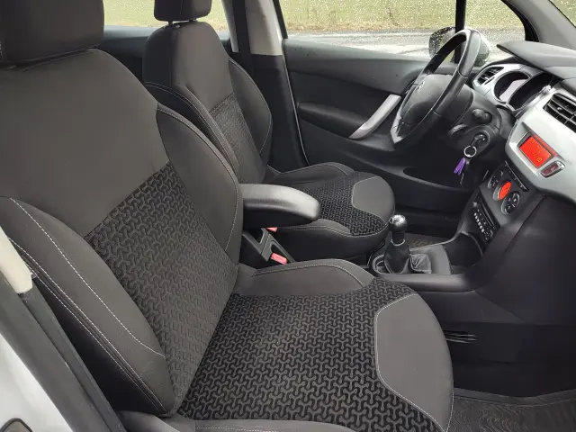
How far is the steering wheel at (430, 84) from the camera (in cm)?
115.3
